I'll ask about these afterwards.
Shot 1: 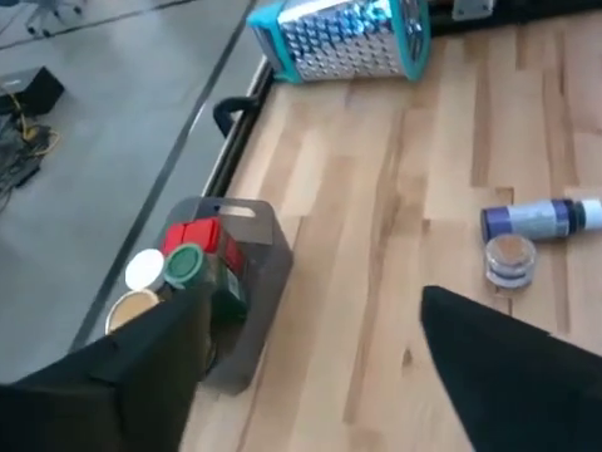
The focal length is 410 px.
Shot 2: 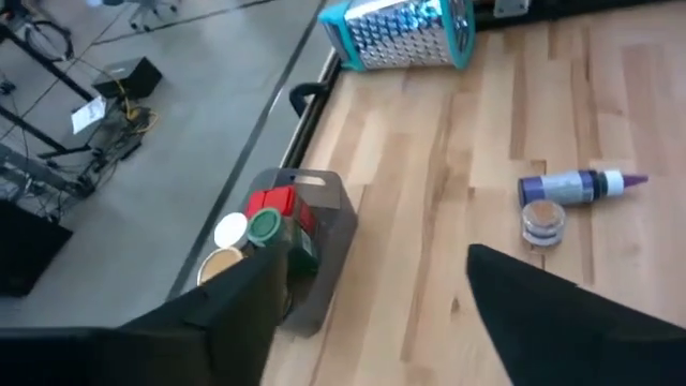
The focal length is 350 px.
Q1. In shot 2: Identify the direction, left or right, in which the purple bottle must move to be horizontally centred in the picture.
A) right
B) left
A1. B

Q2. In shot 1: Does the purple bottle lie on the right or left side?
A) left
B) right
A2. B

